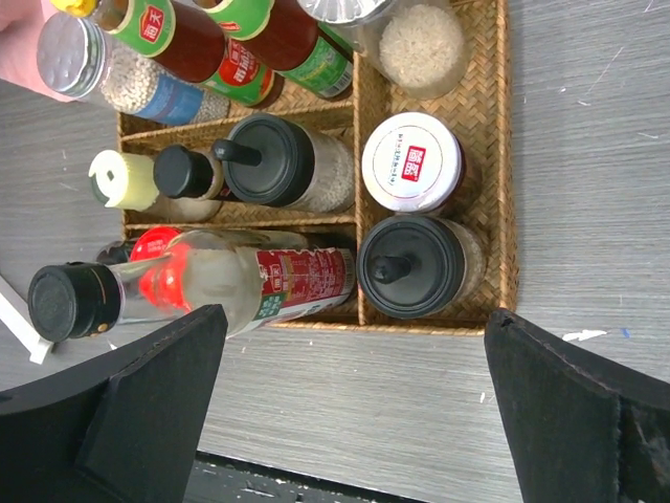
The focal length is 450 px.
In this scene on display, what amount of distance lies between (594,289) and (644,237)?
0.159 ft

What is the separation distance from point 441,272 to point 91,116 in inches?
19.27

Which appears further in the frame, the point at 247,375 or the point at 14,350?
the point at 14,350

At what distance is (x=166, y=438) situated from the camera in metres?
0.107

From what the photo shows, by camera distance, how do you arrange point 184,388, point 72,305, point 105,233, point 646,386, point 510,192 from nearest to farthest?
point 646,386 → point 184,388 → point 72,305 → point 510,192 → point 105,233

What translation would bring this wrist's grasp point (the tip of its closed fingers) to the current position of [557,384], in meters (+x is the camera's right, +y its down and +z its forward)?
(0.041, 0.008, -0.058)

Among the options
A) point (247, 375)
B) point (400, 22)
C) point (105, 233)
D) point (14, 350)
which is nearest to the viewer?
point (400, 22)

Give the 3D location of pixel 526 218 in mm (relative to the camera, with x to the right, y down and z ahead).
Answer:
(145, -25, 335)

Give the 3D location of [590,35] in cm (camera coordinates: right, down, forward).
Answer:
(18.2, -15.3, 31.1)

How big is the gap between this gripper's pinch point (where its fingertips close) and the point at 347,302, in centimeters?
22.6

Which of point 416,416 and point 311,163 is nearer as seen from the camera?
point 311,163

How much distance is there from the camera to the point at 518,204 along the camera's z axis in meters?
0.337

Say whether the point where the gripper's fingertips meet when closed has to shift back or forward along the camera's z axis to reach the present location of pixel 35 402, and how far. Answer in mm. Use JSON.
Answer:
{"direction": "back", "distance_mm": 79}

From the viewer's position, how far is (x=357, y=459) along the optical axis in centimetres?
40.7

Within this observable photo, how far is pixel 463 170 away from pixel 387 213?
0.277 ft

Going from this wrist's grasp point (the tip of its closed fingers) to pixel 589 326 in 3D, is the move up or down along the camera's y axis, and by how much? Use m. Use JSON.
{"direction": "down", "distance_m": 0.035}

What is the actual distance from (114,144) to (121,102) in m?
0.184

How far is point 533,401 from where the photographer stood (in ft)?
0.340

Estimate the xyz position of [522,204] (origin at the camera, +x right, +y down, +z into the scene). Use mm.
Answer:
(143, -35, 336)

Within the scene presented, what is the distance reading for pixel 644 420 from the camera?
0.205ft

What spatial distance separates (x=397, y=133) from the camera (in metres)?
0.277

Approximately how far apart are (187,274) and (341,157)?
0.151m

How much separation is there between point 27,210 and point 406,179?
55.8 centimetres

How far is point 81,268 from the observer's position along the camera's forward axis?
18.5cm

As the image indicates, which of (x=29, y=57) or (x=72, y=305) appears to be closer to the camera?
(x=72, y=305)

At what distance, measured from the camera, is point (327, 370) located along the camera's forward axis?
16.42 inches

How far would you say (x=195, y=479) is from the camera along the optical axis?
496 millimetres
